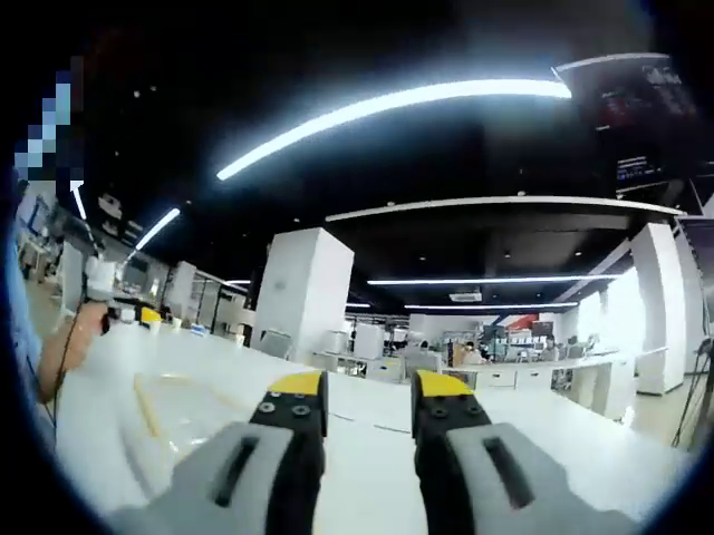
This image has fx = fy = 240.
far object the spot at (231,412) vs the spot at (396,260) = The spot at (396,260).
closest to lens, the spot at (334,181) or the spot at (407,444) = The spot at (407,444).
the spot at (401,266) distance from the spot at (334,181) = 2.09 meters.
